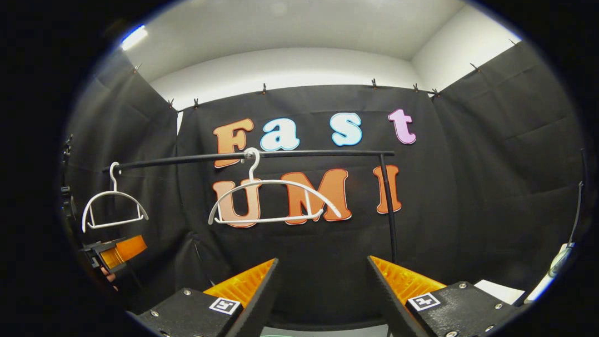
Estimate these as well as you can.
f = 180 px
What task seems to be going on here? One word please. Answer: Hanging
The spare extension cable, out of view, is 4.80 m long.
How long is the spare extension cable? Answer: The spare extension cable is 4.80 m long.
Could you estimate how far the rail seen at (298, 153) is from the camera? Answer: Its depth is about 49.4 centimetres.
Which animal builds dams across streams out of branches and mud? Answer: The beaver
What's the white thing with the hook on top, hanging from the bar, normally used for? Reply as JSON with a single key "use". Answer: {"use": "hanging clothes"}
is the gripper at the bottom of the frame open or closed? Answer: Open, jaws apart
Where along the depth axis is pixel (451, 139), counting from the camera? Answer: Approximately 97.3 centimetres.
